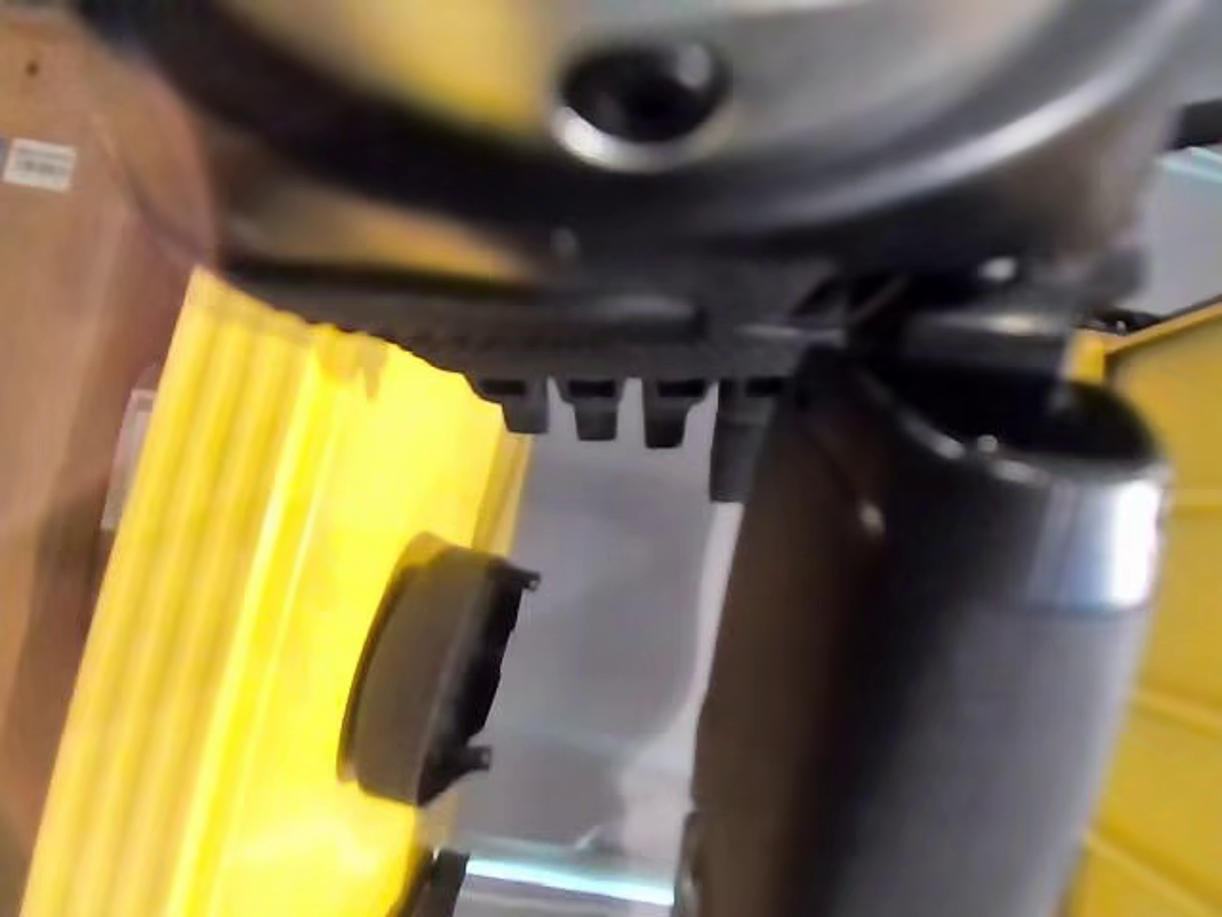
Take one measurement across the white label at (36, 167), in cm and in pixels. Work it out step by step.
True size ≈ 2.8 cm
Opposite edges: (33, 188), (41, 141)
Size in the image = √((41 − 33)² + (188 − 141)²) = 48 px
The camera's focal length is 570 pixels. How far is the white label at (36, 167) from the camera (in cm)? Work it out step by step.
Distance = focal length × true size / size in the image = 570 × 2.8 / 48 = 33.2 cm
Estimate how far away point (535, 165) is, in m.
0.043
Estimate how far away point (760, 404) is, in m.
0.101
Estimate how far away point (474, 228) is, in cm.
4.5
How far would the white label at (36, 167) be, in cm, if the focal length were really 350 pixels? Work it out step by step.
Distance = focal length × true size / size in the image = 350 × 2.8 / 48 = 20.4 cm
